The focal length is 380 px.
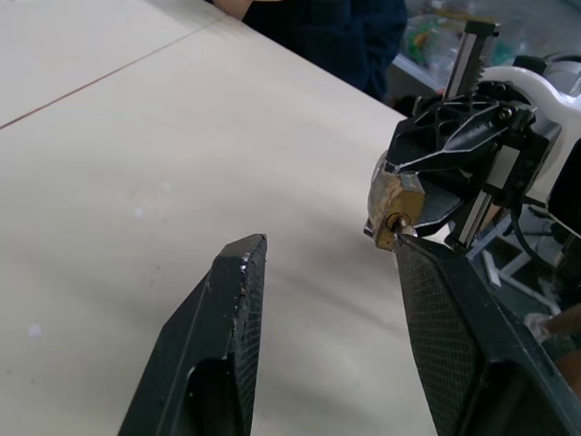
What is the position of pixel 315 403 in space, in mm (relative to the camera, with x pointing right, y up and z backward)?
(13, -95, -192)

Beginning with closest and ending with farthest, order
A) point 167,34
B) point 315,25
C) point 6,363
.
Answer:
point 6,363 → point 167,34 → point 315,25

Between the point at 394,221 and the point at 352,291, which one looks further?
the point at 352,291

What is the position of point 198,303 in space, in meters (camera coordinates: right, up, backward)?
(-0.017, -0.016, -0.068)

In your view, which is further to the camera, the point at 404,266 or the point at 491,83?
the point at 491,83

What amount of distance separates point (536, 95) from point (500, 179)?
0.04 meters

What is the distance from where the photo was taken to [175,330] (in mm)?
65

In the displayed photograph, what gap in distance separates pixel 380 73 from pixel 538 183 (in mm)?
670

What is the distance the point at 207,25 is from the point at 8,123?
353mm

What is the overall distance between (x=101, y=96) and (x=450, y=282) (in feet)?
0.98

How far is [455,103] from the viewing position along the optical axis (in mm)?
137

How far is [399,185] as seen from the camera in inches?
4.11

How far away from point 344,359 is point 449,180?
120 mm

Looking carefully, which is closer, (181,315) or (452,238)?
(181,315)

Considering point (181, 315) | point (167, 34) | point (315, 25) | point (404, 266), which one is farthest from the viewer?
point (315, 25)

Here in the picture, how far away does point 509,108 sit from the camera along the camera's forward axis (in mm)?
143

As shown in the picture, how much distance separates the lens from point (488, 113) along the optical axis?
0.461 feet

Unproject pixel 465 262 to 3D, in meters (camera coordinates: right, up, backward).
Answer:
(0.036, -0.009, -0.076)

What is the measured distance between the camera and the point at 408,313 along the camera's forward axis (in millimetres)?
97

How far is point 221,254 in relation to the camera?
8.3 centimetres

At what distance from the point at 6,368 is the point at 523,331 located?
17.3cm

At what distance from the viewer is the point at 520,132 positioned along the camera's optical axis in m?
0.14

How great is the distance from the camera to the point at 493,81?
15.8 cm
